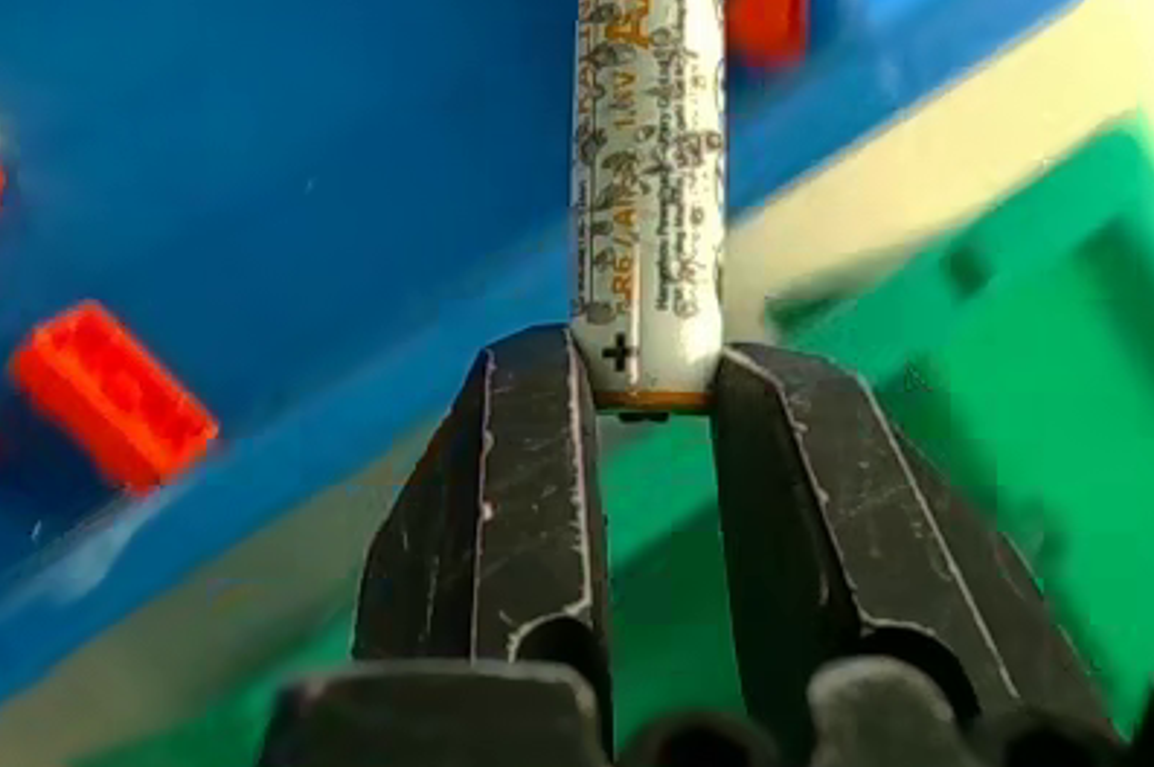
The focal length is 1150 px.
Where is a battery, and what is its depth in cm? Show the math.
Location: (652, 152)
Edges: (574, 155), (725, 155)
Size in the image = 725 - 574 = 151 px
True size: about 1.5 cm
Depth = focal length * true size / size in the image = 1150 * 1.5 / 151 = 11.4 cm
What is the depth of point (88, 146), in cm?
19.4
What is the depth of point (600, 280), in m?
0.107
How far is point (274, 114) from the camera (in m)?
0.199
